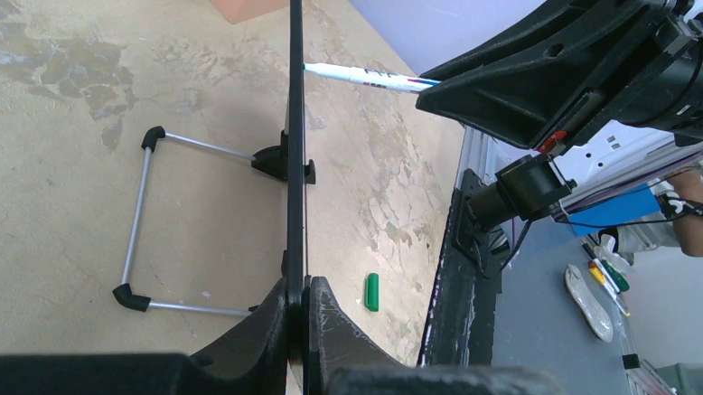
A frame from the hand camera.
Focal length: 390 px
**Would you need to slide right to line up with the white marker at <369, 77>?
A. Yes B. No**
A

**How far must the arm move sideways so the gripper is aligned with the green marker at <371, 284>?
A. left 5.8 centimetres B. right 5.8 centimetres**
B

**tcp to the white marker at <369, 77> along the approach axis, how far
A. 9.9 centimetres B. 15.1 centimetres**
B

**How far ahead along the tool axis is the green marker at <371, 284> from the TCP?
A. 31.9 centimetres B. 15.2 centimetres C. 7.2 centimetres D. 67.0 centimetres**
B

